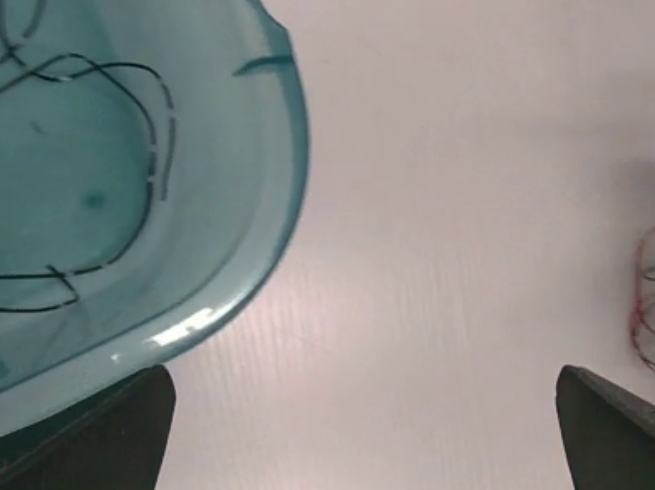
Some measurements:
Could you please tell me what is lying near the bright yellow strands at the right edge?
The strands at the right edge are actually reddish rather than bright yellow, and they rest on a pale surface.

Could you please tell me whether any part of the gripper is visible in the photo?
Yes, two dark gripper fingers are visible at the bottom corners.

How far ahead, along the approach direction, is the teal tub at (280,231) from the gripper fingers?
Approx. 7.9 cm.

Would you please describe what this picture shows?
A translucent teal tub holding dark, thin, cord-like strands sits on a pale surface, with dark gripper fingers at the bottom corners and a tangle of thin reddish strands at the right edge.

